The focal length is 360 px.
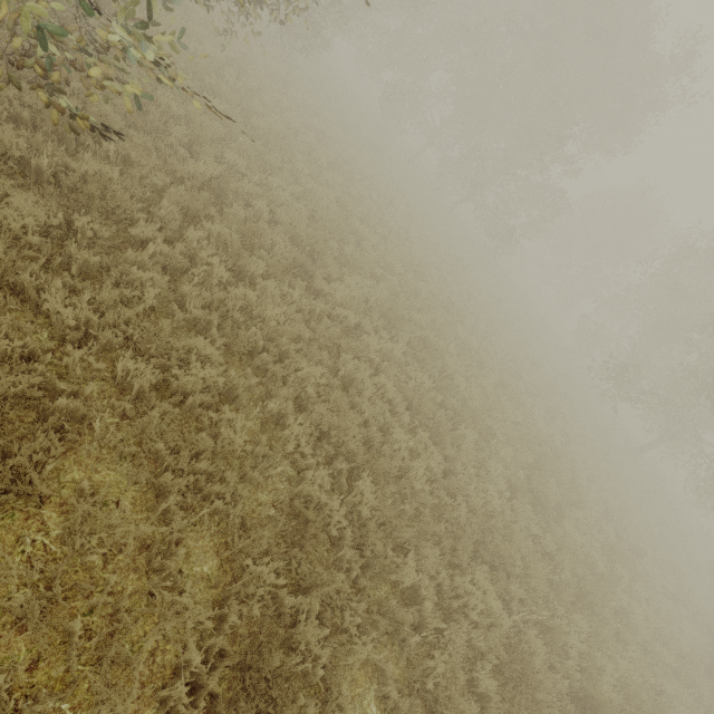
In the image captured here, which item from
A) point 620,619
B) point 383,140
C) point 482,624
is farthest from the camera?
point 383,140

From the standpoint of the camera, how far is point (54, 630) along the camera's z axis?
108 inches

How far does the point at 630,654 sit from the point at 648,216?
33293mm

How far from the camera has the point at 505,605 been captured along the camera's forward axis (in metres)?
6.34

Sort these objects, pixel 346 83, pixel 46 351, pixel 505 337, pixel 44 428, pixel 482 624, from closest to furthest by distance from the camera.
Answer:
1. pixel 44 428
2. pixel 46 351
3. pixel 482 624
4. pixel 505 337
5. pixel 346 83

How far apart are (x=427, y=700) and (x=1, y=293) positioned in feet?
22.1

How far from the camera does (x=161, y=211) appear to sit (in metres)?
5.81

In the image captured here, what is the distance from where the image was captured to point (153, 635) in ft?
10.2

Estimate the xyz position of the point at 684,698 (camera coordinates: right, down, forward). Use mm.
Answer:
(7409, 7737, 8078)

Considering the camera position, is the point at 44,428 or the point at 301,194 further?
the point at 301,194

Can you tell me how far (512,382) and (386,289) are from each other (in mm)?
6102

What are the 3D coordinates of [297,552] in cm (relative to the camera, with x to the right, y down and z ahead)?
(-69, 225, 410)

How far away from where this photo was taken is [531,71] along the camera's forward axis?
21656mm

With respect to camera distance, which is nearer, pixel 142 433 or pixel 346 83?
pixel 142 433

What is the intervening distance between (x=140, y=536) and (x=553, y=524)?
9621 mm

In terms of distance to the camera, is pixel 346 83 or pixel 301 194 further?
pixel 346 83

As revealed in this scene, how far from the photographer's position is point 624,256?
32531mm

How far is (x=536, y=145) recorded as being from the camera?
19234 millimetres

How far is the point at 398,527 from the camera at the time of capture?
18.1 feet

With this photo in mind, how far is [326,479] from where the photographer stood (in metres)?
4.93

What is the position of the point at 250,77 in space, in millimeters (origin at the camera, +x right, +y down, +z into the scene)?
(-3845, -10085, 12883)

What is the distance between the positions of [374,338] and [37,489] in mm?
5619
